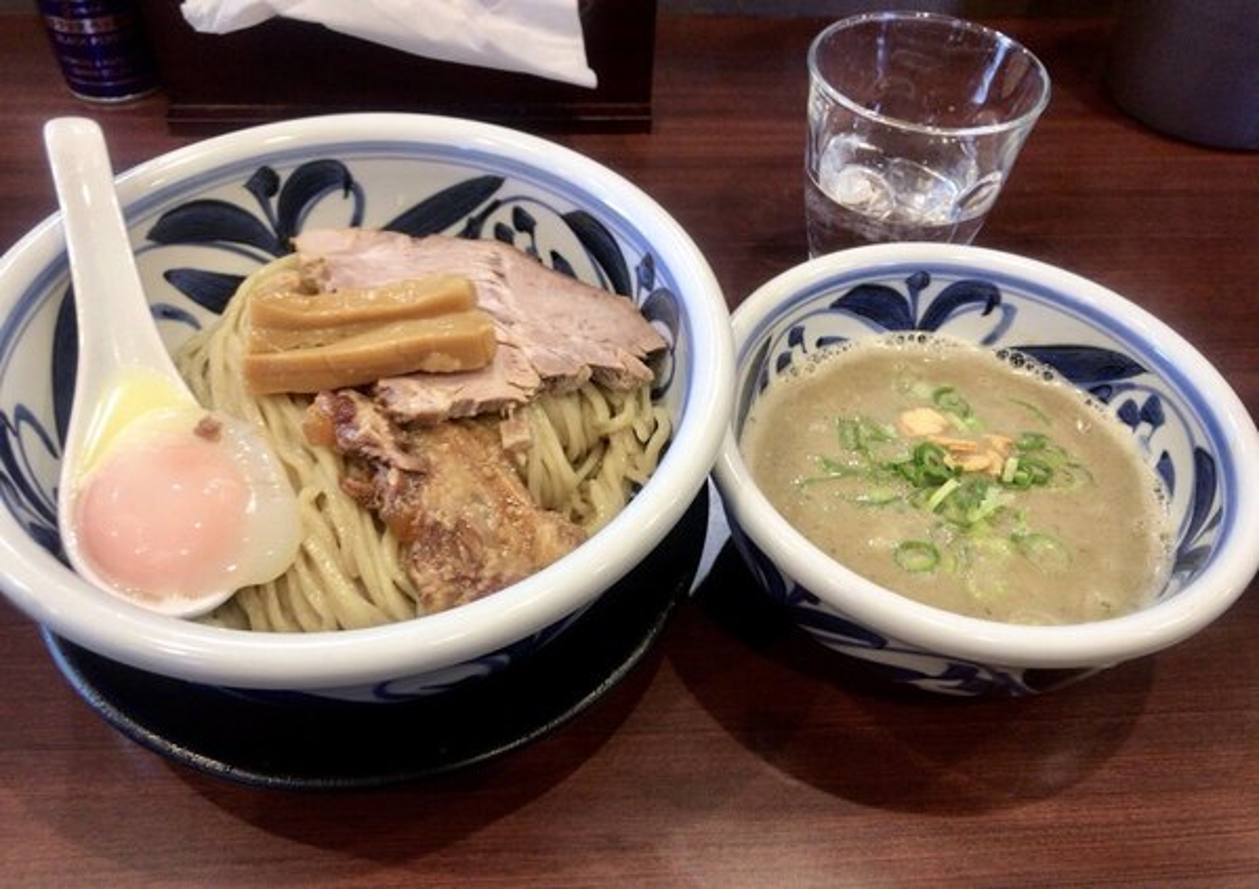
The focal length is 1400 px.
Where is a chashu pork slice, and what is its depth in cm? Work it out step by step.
Pixel: (518, 305)
Opposite edges: (299, 255), (648, 368)
Size in pixels = √((648 - 299)² + (368 - 255)²) = 367 px
Real size ≈ 9.5 cm
Distance from the camera = focal length · real size / size in pixels = 1400 · 9.5 / 367 = 36.2 cm
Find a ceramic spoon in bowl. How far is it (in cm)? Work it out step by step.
Pixel: (150, 429)
Opposite edges: (53, 122), (209, 610)
Size in pixels = √((209 - 53)² + (610 - 122)²) = 512 px
Real size ≈ 12.0 cm
Distance from the camera = focal length · real size / size in pixels = 1400 · 12.0 / 512 = 32.8 cm
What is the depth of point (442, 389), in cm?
33.9
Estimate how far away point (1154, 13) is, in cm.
51.9
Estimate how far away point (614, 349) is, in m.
0.357
